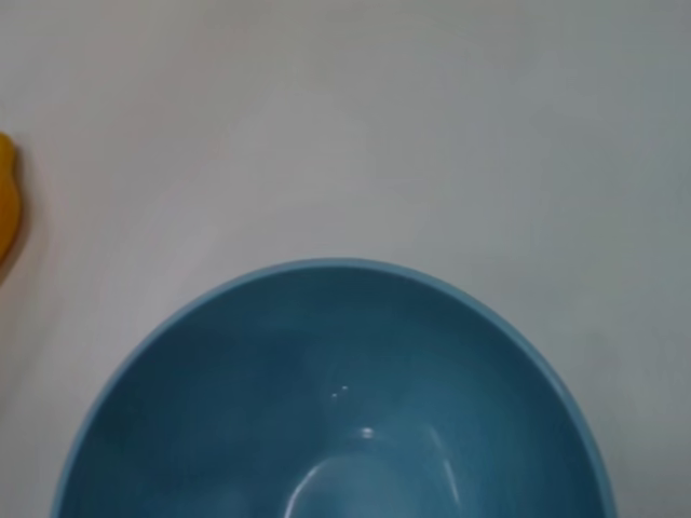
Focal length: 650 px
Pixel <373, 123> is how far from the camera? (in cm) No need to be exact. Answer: 29
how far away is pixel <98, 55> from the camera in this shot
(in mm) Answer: 348
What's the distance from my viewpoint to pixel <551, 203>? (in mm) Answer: 258
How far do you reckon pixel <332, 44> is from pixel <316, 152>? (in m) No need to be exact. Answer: 0.06
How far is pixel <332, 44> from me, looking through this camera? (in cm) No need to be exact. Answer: 32
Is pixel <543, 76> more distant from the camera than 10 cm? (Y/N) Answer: Y
